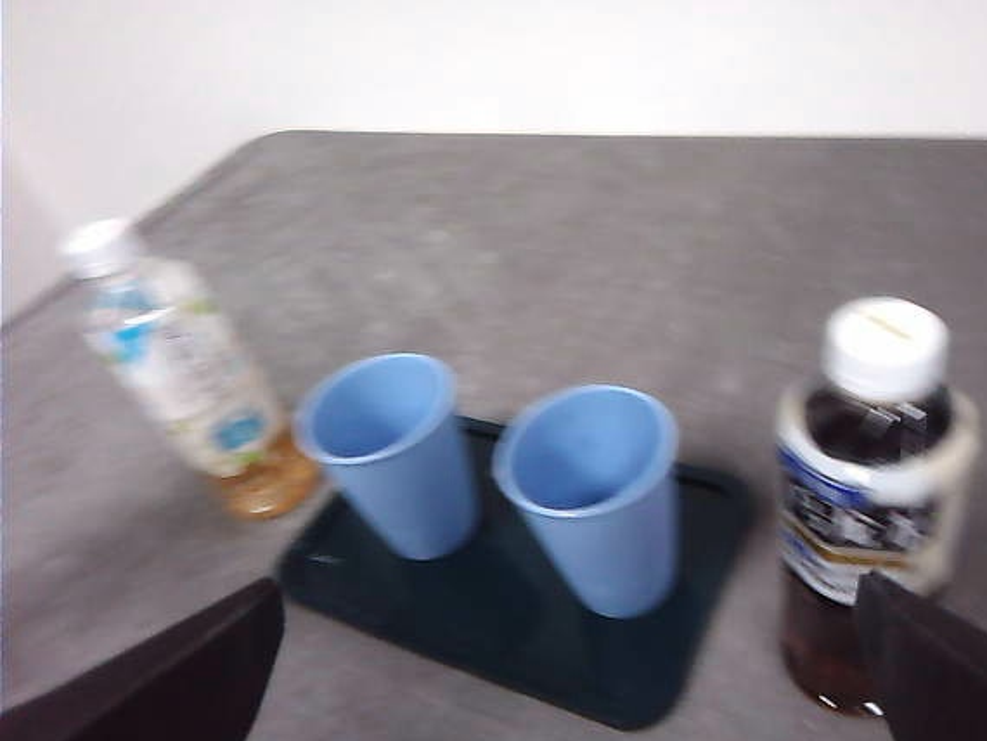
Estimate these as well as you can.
I need the distance from the fingertips to the oolong bottle seen at (866, 501). I need it in inches. Format: JSON
=> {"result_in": 6.4}
